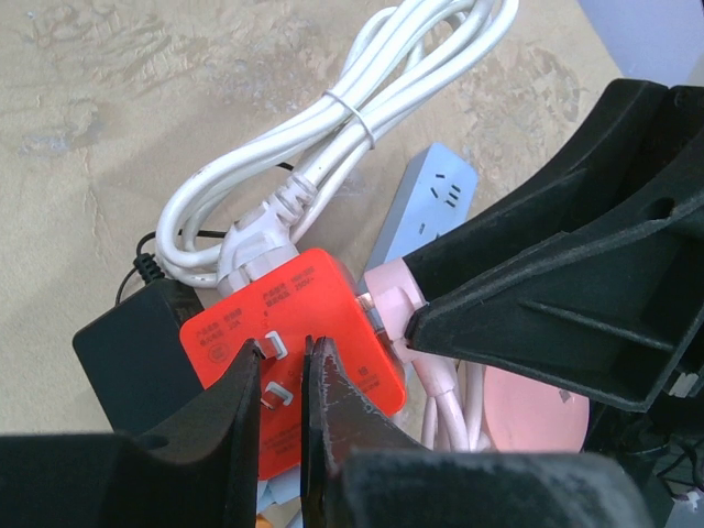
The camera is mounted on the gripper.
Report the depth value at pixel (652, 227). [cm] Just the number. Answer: 13.6
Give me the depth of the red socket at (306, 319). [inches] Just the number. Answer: 6.1
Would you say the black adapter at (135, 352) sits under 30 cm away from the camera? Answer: yes
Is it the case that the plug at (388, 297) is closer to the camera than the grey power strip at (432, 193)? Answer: yes
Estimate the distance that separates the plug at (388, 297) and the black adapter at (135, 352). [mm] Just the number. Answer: 94
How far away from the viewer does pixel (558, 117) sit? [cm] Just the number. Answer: 43.7
